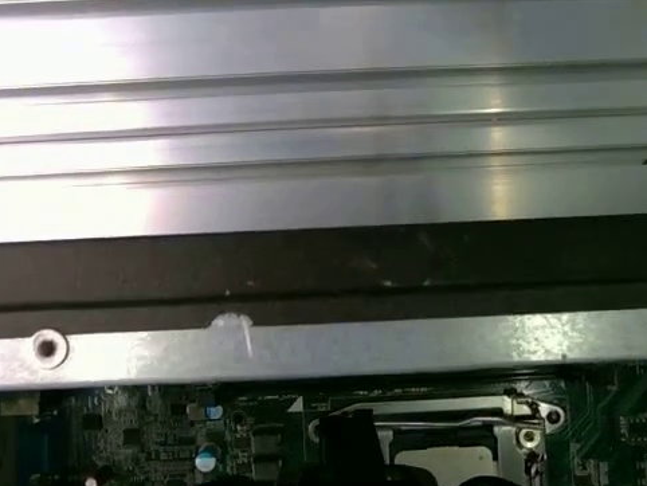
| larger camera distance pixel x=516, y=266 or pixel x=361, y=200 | pixel x=361, y=200 |
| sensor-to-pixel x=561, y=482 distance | 21.6 cm |
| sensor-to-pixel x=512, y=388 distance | 21.5 cm |
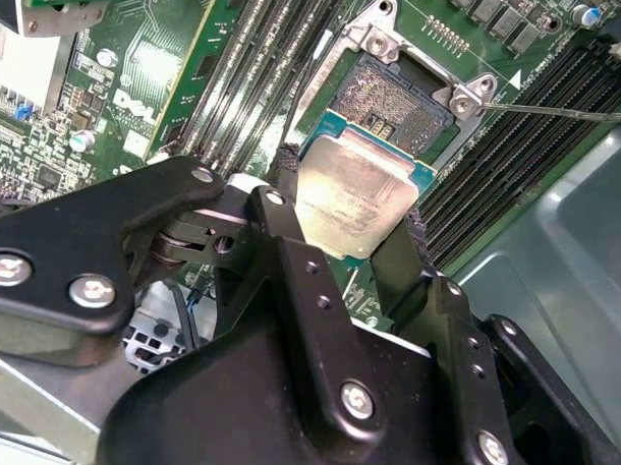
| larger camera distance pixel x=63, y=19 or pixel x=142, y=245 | pixel x=63, y=19 |
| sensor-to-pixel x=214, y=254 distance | 10.4 cm |
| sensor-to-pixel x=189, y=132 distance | 19.2 cm |
